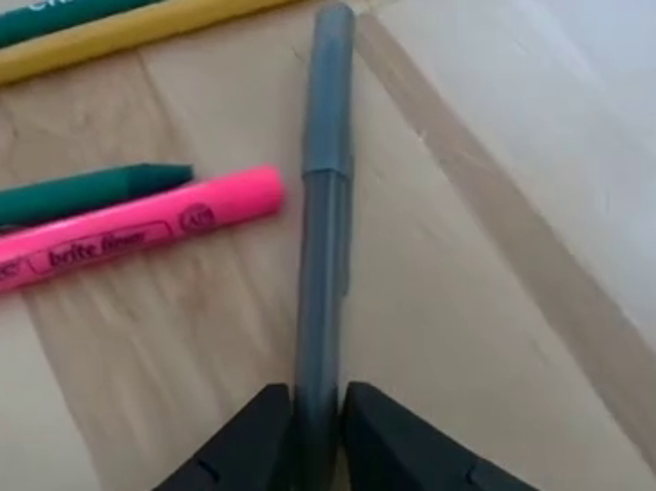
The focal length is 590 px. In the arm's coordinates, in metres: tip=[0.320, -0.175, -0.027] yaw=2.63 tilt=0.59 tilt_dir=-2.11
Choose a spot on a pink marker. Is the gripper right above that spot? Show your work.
Pink marker: at (13, 271)
Spot straight below the gripper: (323, 415)
Error right in the image ≈ -0.050 m
Error up in the image ≈ 0.020 m
Image right, in the arm's axes = (cos(yaw), sin(yaw)) = (cos(2.63), sin(2.63)) = (-0.872, 0.490)
Image up, in the arm's axes = (-sin(yaw), cos(yaw)) = (-0.490, -0.872)
Move = error right · image right + error up · image up = -0.050 · (-0.872, 0.490) + 0.020 · (-0.490, -0.872) = (0.034, -0.042) m
Target = tip + move = (0.320, -0.175) + (0.034, -0.042) = (0.354, -0.217) m
Length of the move = √(0.034² + (-0.042)²) = 0.054 m
Lined up (within 0.02 m)? 0.054 ≥ 0.02, so no
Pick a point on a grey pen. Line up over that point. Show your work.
Grey pen: at (320, 235)
Spot straight below the gripper: (323, 415)
Error right in the image ≈ -0.002 m
Error up in the image ≈ 0.026 m
Image right, in the arm's axes = (cos(yaw), sin(yaw)) = (cos(2.63), sin(2.63)) = (-0.872, 0.490)
Image up, in the arm's axes = (-sin(yaw), cos(yaw)) = (-0.490, -0.872)
Move = error right · image right + error up · image up = -0.002 · (-0.872, 0.490) + 0.026 · (-0.490, -0.872) = (-0.011, -0.024) m
Target = tip + move = (0.320, -0.175) + (-0.011, -0.024) = (0.309, -0.199) m
Length of the move = √((-0.011)² + (-0.024)²) = 0.026 m
Lined up already (within 0.02 m)? 0.026 ≥ 0.02, so no
